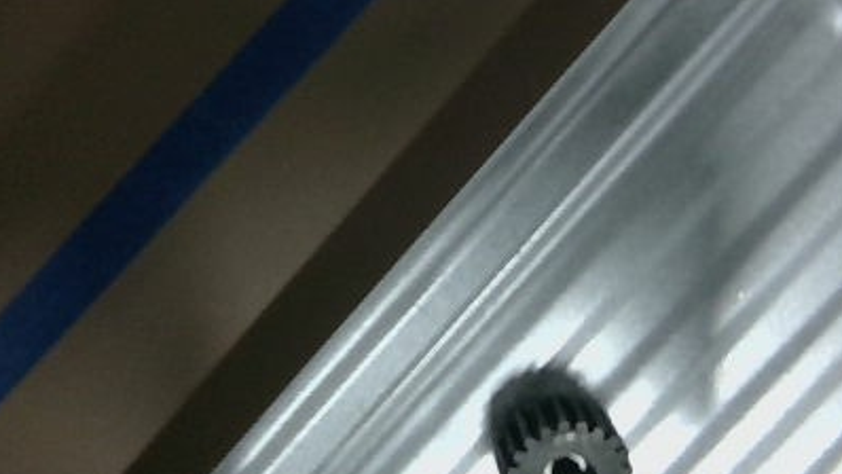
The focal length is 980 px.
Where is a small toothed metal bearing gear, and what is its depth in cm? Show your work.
Pixel: (561, 453)
Endpoints: (500, 465), (619, 436)
Apparent size = sqrt((619 - 500)^2 + (465 - 436)^2) = 122 px
True size: about 2.0 cm
Distance from the camera = focal length * true size / apparent size = 980 * 2.0 / 122 = 16.1 cm
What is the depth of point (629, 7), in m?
0.146
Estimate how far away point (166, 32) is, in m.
0.155
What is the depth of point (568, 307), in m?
0.167
